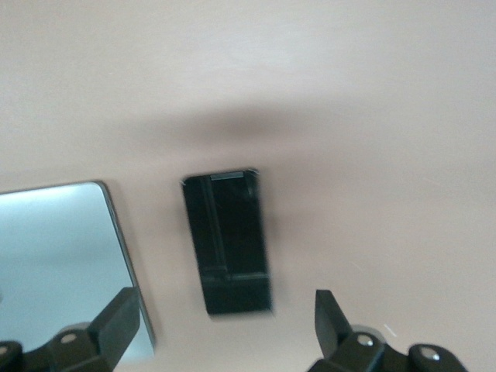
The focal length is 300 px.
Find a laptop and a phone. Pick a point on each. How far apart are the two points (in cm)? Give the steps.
Laptop: at (62, 248), depth: about 29.8 cm
Phone: at (229, 239), depth: about 29.8 cm
Difference in the image plane: about 16.8 cm
Depth difference = 29.8 - 29.8 = 0.0 cm
Total distance = sqrt(difference in the image plane^2 + depth difference^2) = sqrt(16.8^2 + 0.0^2) = 16.8 cm
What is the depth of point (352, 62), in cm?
25.5
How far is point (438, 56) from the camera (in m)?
0.253
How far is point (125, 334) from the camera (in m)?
0.134
